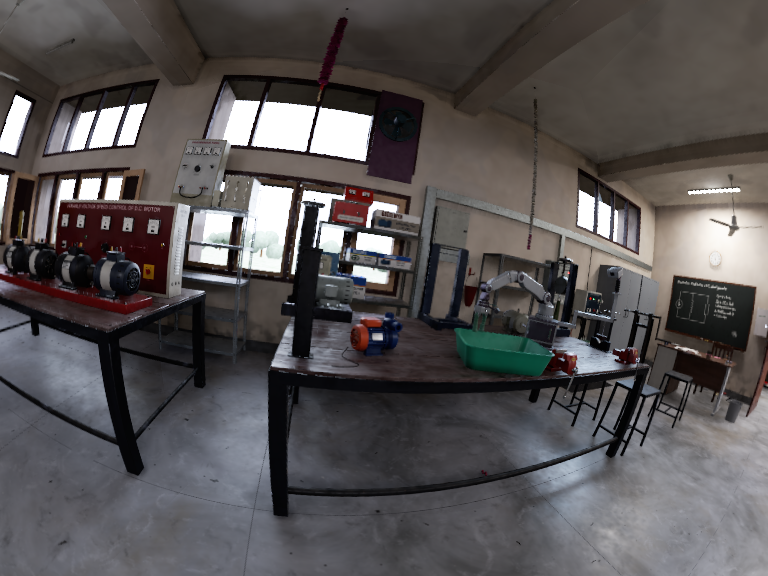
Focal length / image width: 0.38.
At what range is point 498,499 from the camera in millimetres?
1261

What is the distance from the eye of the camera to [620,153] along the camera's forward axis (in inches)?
124.52

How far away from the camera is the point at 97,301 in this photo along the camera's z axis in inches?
37.72

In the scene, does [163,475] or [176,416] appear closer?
[163,475]

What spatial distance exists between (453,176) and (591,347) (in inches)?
96.40

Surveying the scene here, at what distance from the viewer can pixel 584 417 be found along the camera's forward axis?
2274 mm

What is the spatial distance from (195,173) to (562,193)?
480.6 cm

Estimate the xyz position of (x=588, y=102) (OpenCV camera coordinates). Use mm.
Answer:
(2483, -2252, 2388)

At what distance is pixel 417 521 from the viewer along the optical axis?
3.607ft

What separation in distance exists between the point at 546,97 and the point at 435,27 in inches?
65.20

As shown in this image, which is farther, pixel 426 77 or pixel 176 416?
pixel 426 77

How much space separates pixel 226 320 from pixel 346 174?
1992 mm

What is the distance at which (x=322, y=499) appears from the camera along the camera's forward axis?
3.856ft

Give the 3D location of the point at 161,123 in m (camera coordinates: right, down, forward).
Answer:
(-2.751, -2.034, 2.426)

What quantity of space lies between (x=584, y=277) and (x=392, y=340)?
423.3 centimetres

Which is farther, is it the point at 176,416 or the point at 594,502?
the point at 176,416

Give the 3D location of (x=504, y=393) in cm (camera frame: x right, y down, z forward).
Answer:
(133.1, 116.5, 287.1)

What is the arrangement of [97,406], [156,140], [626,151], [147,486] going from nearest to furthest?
[147,486]
[97,406]
[156,140]
[626,151]

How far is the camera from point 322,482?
1.306 m

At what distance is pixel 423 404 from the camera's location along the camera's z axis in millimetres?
2466

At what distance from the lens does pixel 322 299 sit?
1.830 metres

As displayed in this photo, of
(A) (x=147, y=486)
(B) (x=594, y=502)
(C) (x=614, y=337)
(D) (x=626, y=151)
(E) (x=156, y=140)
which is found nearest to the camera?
(A) (x=147, y=486)

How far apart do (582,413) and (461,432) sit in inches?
60.75
